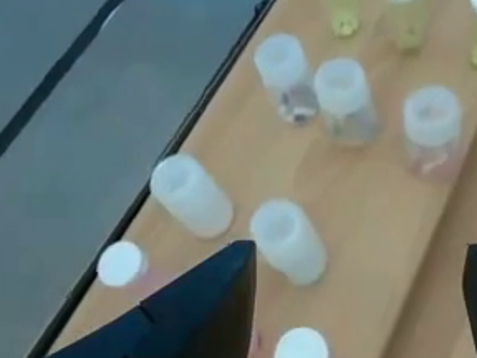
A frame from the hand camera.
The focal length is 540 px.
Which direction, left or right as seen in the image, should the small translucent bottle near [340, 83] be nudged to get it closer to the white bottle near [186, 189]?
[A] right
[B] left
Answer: B
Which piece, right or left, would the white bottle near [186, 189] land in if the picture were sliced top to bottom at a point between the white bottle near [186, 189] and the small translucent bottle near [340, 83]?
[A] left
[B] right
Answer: A
